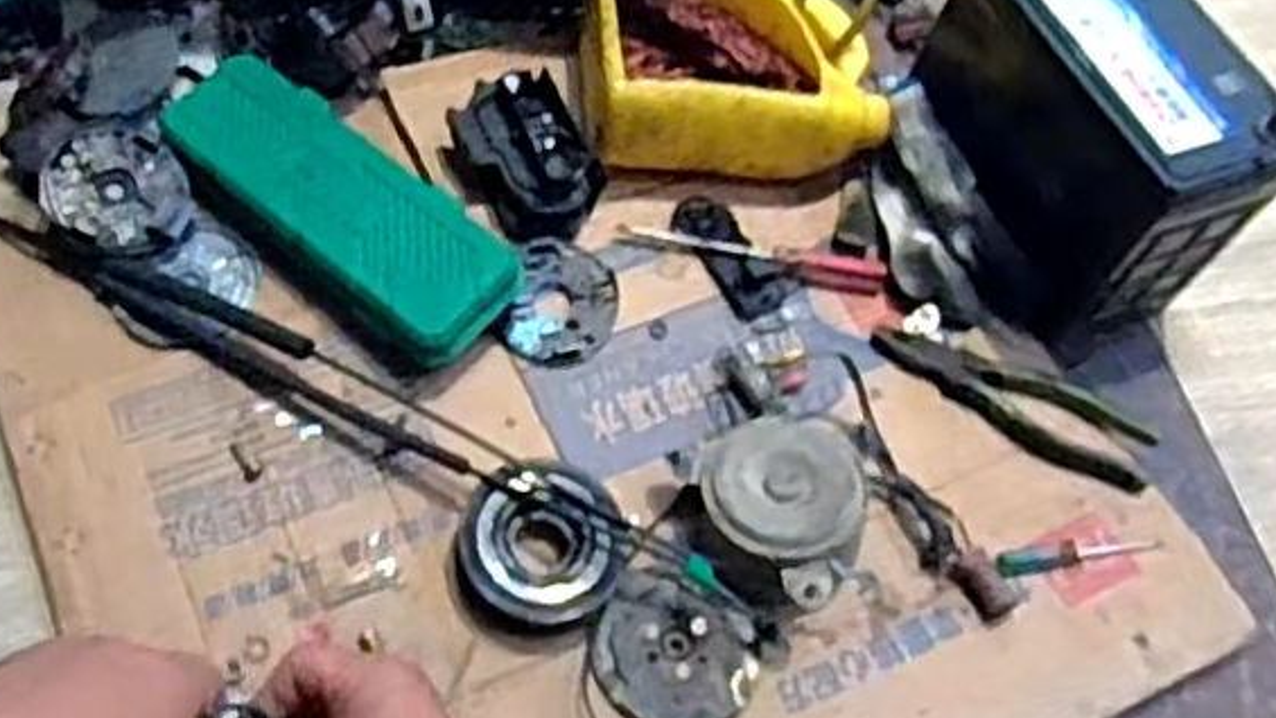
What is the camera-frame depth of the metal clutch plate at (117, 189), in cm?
93.3
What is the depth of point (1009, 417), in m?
0.897
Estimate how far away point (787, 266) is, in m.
0.951
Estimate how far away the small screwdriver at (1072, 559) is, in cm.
86.4
